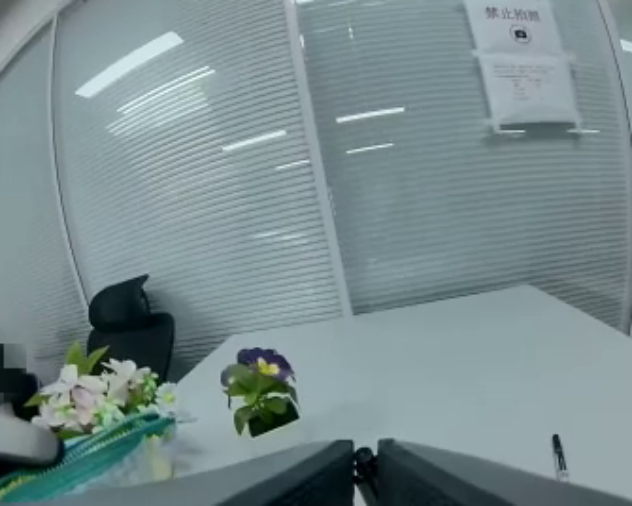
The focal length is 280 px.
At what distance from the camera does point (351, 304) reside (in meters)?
0.885

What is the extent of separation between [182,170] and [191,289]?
0.400 m

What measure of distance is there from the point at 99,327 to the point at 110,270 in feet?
0.732

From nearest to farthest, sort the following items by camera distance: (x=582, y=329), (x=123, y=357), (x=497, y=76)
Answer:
(x=582, y=329) → (x=497, y=76) → (x=123, y=357)

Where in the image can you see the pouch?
(87, 457)

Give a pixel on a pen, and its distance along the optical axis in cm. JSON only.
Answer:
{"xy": [559, 457], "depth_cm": 18.6}

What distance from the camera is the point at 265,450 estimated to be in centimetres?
29.9

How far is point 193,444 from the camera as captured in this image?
39.6cm

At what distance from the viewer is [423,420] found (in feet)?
1.078

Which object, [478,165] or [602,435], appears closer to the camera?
[602,435]

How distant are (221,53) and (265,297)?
81.0cm

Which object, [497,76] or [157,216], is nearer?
[497,76]

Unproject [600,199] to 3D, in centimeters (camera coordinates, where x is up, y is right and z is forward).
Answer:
(22.6, 92.5, 68.0)

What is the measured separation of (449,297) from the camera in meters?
0.823

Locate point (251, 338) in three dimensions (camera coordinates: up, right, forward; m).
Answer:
(-0.262, -0.205, 0.866)

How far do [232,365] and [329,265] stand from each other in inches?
22.64

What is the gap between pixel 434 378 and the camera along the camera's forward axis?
42.0 centimetres

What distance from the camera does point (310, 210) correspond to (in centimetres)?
87.4

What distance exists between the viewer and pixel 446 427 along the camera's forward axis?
0.301 meters
